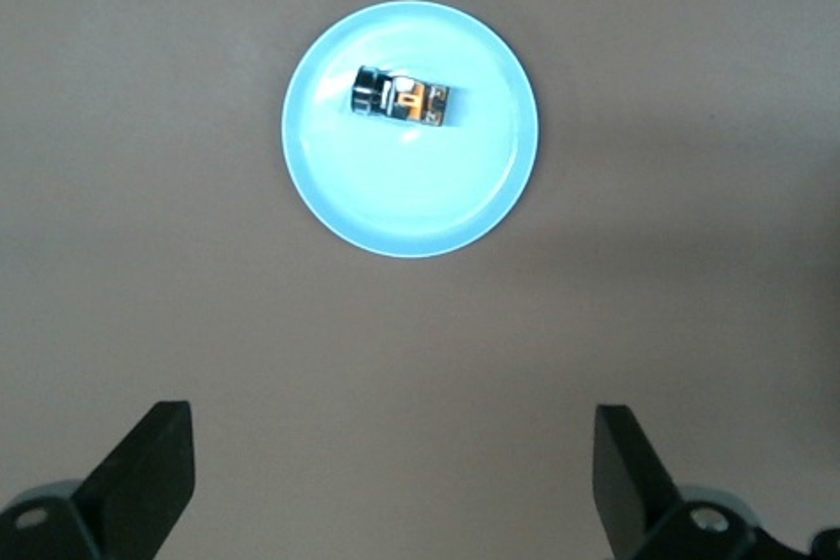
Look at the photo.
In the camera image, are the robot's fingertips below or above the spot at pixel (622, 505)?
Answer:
Above
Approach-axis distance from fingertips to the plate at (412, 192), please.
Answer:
About 353 millimetres
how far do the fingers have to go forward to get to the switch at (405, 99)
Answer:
About 322 millimetres
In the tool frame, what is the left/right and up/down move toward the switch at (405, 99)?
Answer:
Left by 12 millimetres, up by 93 millimetres
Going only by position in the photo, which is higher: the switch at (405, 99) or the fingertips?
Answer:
The switch at (405, 99)
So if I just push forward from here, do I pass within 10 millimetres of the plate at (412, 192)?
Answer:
No
